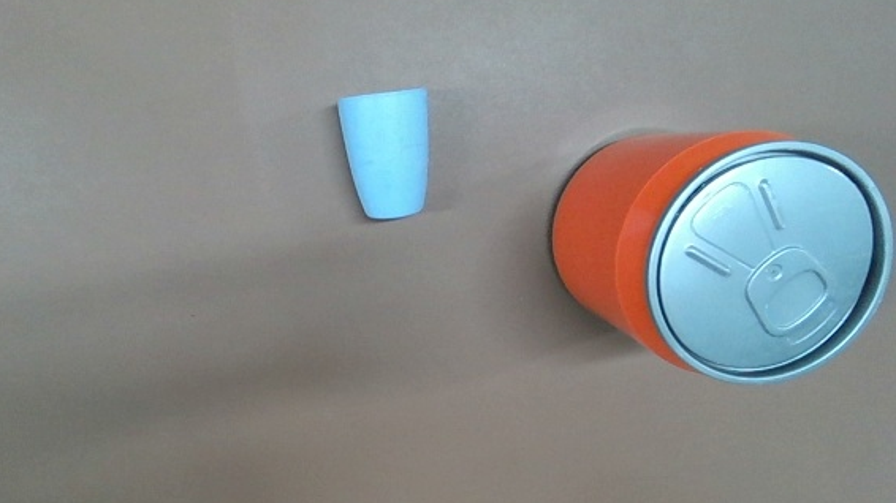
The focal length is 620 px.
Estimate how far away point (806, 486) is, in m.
0.67
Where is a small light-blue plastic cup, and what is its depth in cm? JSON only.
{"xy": [383, 125], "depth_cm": 50.0}
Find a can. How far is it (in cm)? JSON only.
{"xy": [732, 249], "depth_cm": 39.7}
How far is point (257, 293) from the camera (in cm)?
60.3
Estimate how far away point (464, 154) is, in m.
0.57
